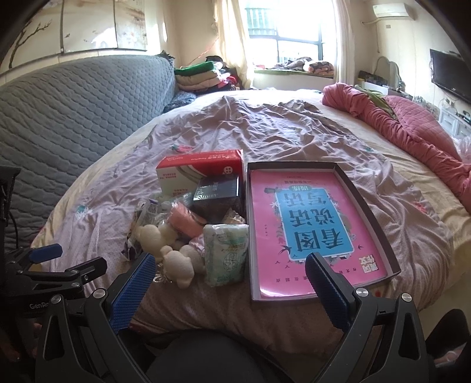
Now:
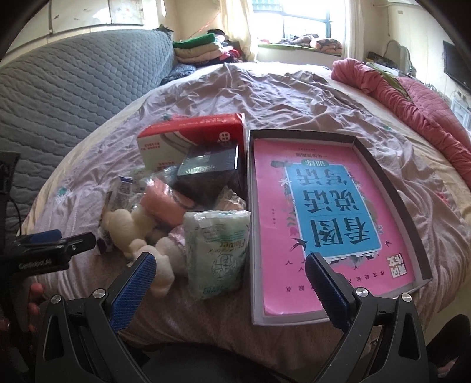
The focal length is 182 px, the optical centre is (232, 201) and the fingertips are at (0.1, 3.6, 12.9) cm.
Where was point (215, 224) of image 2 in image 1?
[226, 232]
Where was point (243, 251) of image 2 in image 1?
[244, 252]
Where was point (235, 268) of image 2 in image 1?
[239, 263]
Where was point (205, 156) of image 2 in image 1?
[214, 186]
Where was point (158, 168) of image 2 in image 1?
[174, 193]
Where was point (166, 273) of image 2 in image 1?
[188, 269]
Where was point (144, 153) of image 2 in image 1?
[162, 181]
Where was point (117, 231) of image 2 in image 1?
[147, 241]
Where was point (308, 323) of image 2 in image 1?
[292, 299]
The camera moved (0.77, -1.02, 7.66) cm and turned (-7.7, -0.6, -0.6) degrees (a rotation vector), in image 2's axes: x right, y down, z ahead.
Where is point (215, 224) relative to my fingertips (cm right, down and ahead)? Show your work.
Match in image 1: (226, 232)
Lens distortion: small
With the camera's turn undone = (226, 232) rotated by (7.7, 0.6, 0.6) degrees = (228, 207)
Disparity in y = 207 - 224 = -17 px
Pixels from centre = 207 - 201 = 6 px
Depth = (focal length * move down - pixels from centre * move ahead) / disparity = (182 * (-1.02) - 6 * 7.66) / (-17) = (-185.64 - 45.96) / (-17) = -231.6 / (-17) = 13.6 cm
Right of the camera = (x - centre x) * depth / focal length = (215 - 232) * 13.6 / 182 = -1.3 cm
Down from the camera = (y - centre y) * depth / focal length = (224 - 201) * 13.6 / 182 = 1.7 cm
From the fingertips = (right, down, depth) - fingertips = (-1.3, 1.7, 13.6) - (0.1, 3.6, 12.9) = (-1.4, -1.9, 0.7) cm
Between the fingers? maybe
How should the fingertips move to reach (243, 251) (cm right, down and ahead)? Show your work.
Match in image 1: (244, 252)
Lens distortion: small
With the camera's turn undone = (244, 252) rotated by (7.7, 0.6, 0.6) degrees = (245, 227)
Disparity in y = 227 - 251 = -24 px
Pixels from centre = 227 - 201 = 26 px
Depth = (focal length * move down - pixels from centre * move ahead) / disparity = (182 * (-1.02) - 26 * 7.66) / (-24) = (-185.64 - 199.16) / (-24) = -384.8 / (-24) = 16.0 cm
Right of the camera = (x - centre x) * depth / focal length = (243 - 232) * 16.0 / 182 = 1.0 cm
Down from the camera = (y - centre y) * depth / focal length = (251 - 201) * 16.0 / 182 = 4.4 cm
From the fingertips = (right, down, depth) - fingertips = (1.0, 4.4, 16.0) - (0.1, 3.6, 12.9) = (0.9, 0.8, 3.1) cm
Between the fingers? no
